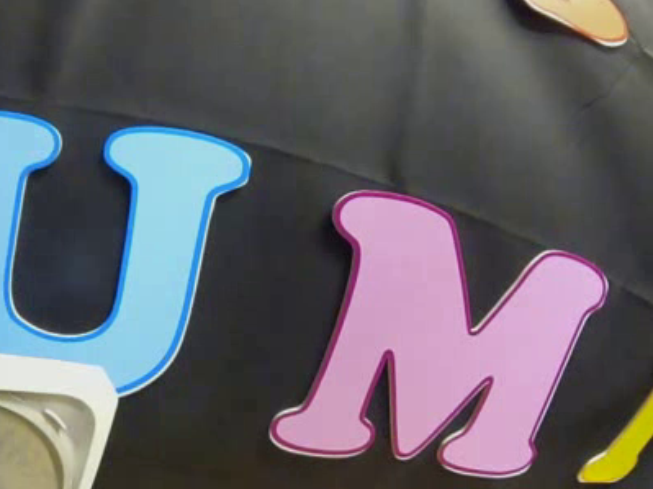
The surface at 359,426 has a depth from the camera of 53.3 cm.
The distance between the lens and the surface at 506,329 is 56.5 cm.
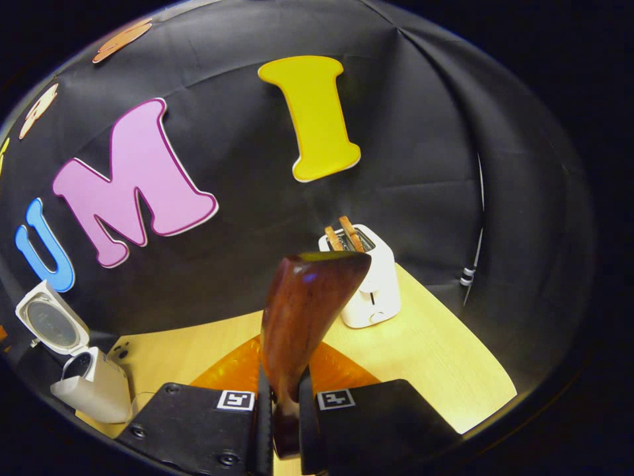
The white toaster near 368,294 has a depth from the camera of 33.8 cm.
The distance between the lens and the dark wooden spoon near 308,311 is 6.7 cm.
